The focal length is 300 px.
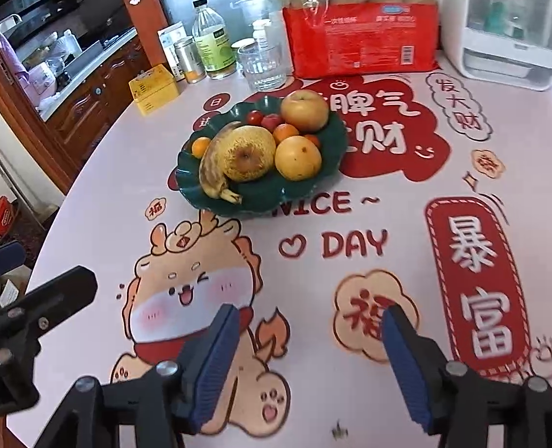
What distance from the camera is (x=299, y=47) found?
0.47 metres

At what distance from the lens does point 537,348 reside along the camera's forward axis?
0.18m

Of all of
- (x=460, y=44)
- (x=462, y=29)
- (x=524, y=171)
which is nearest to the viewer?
(x=524, y=171)

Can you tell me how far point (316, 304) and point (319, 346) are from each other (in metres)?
0.04

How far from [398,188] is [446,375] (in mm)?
301

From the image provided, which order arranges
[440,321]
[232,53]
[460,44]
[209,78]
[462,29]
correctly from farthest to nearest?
[209,78], [232,53], [460,44], [462,29], [440,321]

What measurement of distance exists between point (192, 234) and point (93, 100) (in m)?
1.47

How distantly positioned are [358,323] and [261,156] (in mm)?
209

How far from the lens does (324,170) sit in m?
0.34

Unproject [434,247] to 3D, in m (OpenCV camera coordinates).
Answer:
(0.165, 0.025, 0.276)

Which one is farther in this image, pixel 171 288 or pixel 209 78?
pixel 209 78

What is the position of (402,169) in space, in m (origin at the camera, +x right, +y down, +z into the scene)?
(0.158, -0.070, 0.346)

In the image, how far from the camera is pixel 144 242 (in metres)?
0.37

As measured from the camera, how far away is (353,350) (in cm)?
24.0

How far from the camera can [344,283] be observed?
27.9cm

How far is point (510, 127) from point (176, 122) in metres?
0.60

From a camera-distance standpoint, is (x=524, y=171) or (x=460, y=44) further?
(x=460, y=44)

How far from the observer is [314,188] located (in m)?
0.36

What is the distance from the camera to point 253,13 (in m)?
0.57

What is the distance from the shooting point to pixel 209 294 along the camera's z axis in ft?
1.00

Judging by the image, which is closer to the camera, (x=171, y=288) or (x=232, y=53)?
(x=171, y=288)

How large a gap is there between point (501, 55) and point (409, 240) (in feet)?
1.45

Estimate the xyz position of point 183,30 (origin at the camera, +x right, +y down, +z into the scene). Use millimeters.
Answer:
(-245, -478, 597)
